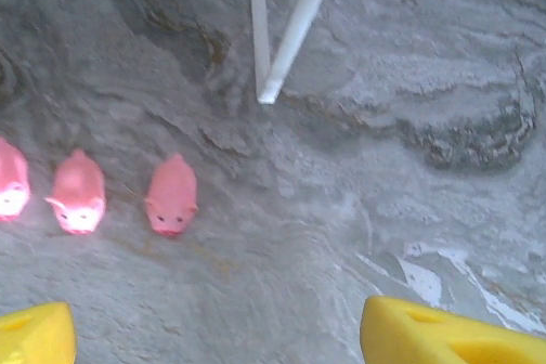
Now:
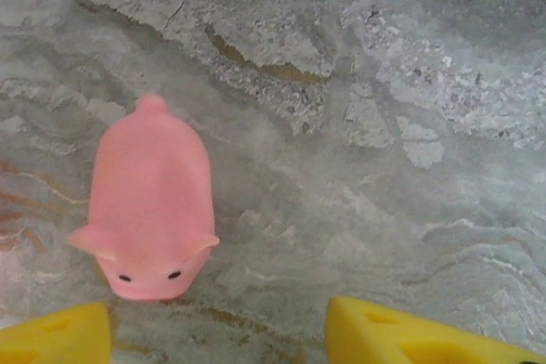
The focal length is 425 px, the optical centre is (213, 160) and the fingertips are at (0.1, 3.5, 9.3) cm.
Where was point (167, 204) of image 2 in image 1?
[180, 193]
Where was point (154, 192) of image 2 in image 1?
[175, 188]
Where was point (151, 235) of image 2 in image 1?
[173, 203]
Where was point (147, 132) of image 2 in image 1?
[175, 167]
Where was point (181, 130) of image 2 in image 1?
[186, 168]
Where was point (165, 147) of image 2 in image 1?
[180, 173]
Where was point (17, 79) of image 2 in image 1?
[117, 142]
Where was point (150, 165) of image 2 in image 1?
[174, 180]
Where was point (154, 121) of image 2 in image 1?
[177, 164]
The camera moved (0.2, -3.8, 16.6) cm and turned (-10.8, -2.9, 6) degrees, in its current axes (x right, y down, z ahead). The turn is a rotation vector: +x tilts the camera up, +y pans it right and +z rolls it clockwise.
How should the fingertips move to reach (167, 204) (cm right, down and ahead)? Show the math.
Match in image 1: (180, 193)
Lens distortion: small
Without the rotation = (180, 193) rotated by (10.8, 2.9, -6) degrees = (201, 115)
Shift in y = 115 - 204 = -89 px
Pixels from centre = 115 - 160 = -45 px
Depth = (focal length × move down - pixels from centre × move ahead) / shift = (425 × (-3.8) - (-45) × 16.6) / (-89) = (-1615 - (-747)) / (-89) = -868 / (-89) = 9.8 cm
Right of the camera = (x - centre x) × depth / focal length = (167 - 213) × 9.8 / 425 = -1.1 cm
Down from the camera = (y - centre y) × depth / focal length = (204 - 160) × 9.8 / 425 = 1.0 cm
Offset = (right, down, depth) - fingertips = (-1.1, 1.0, 9.8) - (0.1, 3.5, 9.3) = (-1.2, -2.5, 0.5) cm
Is that point where the fingertips would close? no
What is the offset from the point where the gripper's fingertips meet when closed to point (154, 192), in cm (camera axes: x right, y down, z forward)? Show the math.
Match in image 1: (175, 188)
Lens distortion: small
Without the rotation = (175, 188) rotated by (10.8, 2.9, -6) degrees = (195, 110)
Shift in y = 110 - 192 = -82 px
Pixels from centre = 110 - 160 = -50 px
Depth = (focal length × move down - pixels from centre × move ahead) / shift = (425 × (-3.8) - (-50) × 16.6) / (-82) = (-1615 - (-830)) / (-82) = -785 / (-82) = 9.6 cm
Right of the camera = (x - centre x) × depth / focal length = (154 - 213) × 9.6 / 425 = -1.3 cm
Down from the camera = (y - centre y) × depth / focal length = (192 - 160) × 9.6 / 425 = 0.7 cm
Offset = (right, down, depth) - fingertips = (-1.3, 0.7, 9.6) - (0.1, 3.5, 9.3) = (-1.4, -2.8, 0.3) cm
Is that point where the fingertips would close? no
